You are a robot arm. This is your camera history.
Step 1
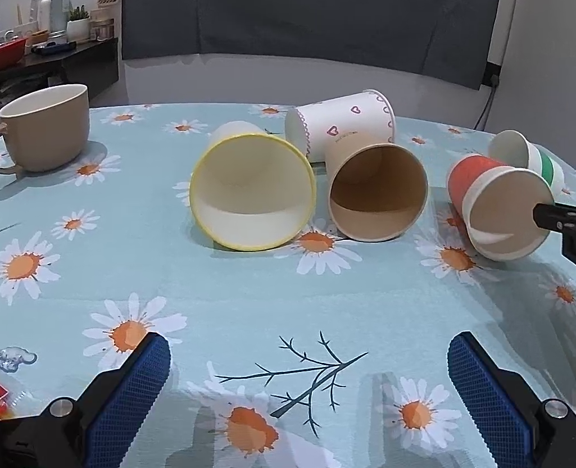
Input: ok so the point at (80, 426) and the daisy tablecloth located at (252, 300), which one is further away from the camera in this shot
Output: daisy tablecloth located at (252, 300)
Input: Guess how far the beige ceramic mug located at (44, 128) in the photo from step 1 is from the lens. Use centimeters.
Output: 24.4
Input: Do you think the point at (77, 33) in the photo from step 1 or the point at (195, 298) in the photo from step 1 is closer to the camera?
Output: point at (195, 298) in the photo from step 1
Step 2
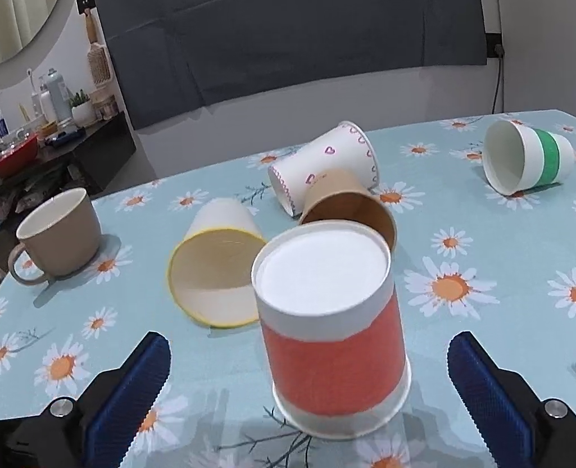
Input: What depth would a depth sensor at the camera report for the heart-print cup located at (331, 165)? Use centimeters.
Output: 30.7
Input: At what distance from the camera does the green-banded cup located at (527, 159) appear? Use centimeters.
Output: 25.6
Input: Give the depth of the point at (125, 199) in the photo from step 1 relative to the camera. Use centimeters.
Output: 25.3
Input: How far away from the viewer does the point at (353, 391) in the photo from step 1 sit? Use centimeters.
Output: 14.5
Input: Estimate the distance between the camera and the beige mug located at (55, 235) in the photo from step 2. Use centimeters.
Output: 29.7
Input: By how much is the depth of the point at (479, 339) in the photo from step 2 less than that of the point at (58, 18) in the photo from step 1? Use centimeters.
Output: 50.4
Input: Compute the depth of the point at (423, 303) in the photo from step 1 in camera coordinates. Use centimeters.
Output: 19.5
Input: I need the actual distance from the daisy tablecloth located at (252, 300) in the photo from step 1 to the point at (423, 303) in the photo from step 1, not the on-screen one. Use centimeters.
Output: 10.1
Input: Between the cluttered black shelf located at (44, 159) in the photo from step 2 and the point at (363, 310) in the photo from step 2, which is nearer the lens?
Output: point at (363, 310) in the photo from step 2
